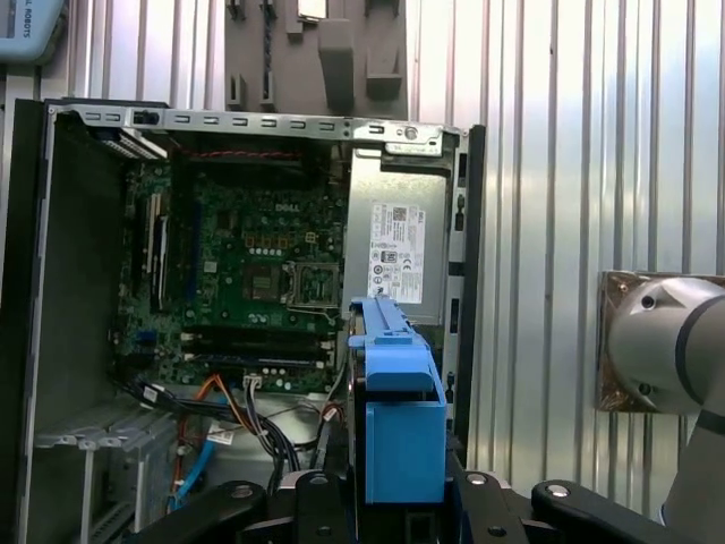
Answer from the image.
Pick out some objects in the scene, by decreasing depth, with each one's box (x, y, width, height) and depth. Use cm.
green motherboard: [114, 161, 234, 233]; 49.4 cm
gray plastic panel: [225, 0, 183, 120]; 39.7 cm

